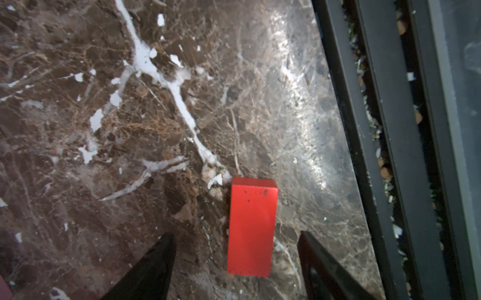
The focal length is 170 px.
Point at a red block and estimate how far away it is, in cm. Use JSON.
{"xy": [254, 193], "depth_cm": 10.7}
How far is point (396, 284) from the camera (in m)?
0.129
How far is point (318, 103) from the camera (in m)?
0.113
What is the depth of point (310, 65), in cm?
11.0
